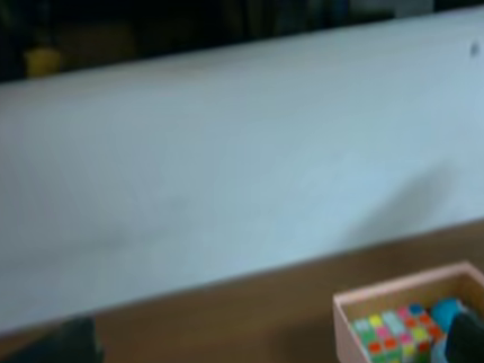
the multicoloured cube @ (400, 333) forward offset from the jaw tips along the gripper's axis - 25.2 cm
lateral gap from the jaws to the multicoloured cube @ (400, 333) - Right: 14.8 cm
